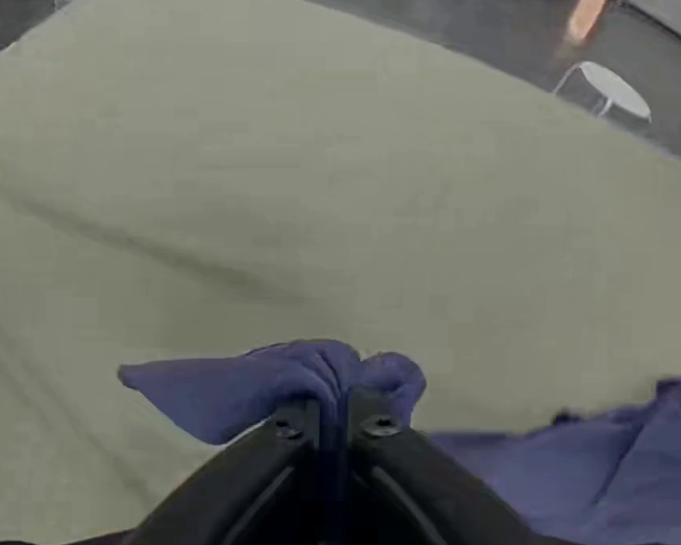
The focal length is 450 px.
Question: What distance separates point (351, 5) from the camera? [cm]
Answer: 215.7 cm.

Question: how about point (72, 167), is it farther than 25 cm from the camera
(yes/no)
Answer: Yes.

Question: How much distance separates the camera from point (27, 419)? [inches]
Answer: 12.9 in.

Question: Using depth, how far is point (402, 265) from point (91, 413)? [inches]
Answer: 14.8 in.

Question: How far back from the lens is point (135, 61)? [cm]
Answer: 62.7 cm.

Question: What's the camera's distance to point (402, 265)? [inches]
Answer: 21.6 in.

